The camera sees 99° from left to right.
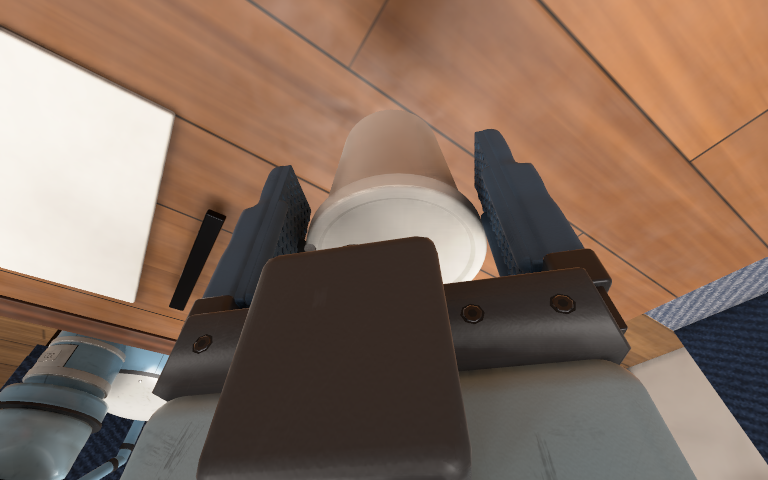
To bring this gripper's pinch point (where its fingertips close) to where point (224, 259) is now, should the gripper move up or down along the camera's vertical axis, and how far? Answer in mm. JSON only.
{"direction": "down", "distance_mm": 37}

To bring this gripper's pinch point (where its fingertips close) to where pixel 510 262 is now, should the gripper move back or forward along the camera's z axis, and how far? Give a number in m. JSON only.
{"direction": "back", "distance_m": 0.045}

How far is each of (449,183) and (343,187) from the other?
1.88 inches

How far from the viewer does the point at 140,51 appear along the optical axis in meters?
0.263

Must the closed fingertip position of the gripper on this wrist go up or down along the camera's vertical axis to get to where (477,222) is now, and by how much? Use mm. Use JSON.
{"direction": "down", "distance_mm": 24}

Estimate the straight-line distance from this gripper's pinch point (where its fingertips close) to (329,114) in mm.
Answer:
175

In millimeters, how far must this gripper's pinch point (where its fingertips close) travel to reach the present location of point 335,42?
167

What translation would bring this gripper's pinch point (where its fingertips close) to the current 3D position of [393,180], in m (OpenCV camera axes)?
(0.003, 0.009, -0.033)

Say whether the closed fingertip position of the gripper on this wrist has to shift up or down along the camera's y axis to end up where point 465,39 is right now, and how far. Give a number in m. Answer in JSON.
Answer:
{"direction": "up", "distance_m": 0.127}

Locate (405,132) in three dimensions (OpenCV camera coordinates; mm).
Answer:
(11, -54, 167)

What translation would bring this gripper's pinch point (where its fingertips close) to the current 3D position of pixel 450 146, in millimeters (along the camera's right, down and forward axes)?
(65, -61, 169)

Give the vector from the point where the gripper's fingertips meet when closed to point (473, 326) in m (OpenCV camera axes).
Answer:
(0.017, 0.048, -0.089)

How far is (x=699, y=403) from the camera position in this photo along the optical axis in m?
2.067

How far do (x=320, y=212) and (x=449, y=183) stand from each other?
58 millimetres

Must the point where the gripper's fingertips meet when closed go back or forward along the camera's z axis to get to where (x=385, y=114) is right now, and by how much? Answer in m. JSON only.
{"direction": "forward", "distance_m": 0.031}

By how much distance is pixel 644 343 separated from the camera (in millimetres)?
2201

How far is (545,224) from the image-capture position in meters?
0.094

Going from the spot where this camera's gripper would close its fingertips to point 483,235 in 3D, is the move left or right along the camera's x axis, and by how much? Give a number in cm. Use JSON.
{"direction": "right", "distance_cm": 4.1}

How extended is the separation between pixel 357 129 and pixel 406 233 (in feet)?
0.264

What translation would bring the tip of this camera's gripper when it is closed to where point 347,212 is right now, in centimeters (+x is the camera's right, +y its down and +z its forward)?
(-1.5, 2.0, -2.5)
